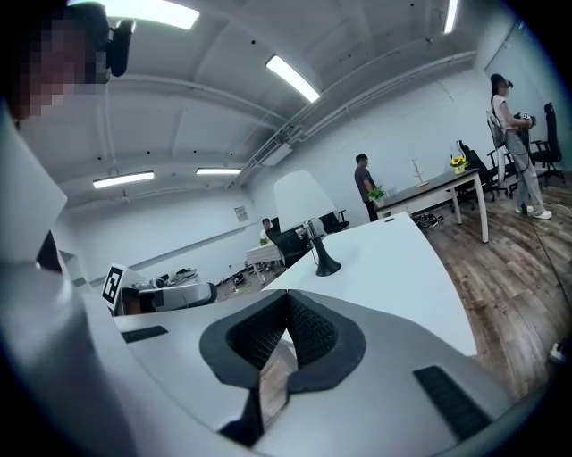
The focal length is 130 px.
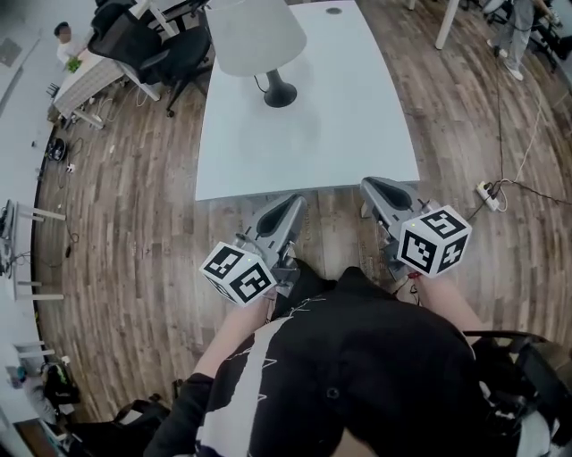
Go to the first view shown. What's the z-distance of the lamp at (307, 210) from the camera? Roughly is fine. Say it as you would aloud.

forty centimetres

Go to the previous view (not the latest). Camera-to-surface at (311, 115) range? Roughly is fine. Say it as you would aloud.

two hundred eighty-four centimetres

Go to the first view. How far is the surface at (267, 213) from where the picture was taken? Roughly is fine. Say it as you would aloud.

five hundred six centimetres

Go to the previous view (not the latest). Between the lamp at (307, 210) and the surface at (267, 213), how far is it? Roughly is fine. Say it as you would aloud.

four hundred seventy-five centimetres

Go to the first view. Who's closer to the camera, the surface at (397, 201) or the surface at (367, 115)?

the surface at (397, 201)

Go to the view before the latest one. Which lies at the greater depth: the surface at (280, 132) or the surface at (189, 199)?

the surface at (189, 199)

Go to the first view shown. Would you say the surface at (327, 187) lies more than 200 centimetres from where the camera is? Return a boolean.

true

